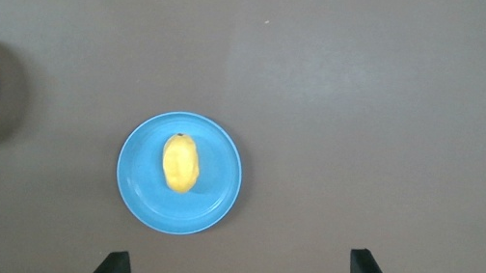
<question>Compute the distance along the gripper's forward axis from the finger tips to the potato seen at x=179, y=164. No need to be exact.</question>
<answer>around 15in</answer>
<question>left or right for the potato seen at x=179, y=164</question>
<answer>left</answer>
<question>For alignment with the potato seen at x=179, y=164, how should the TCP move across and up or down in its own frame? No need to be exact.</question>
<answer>4in to the left / 2in down</answer>
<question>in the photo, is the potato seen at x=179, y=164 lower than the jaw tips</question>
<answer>no</answer>
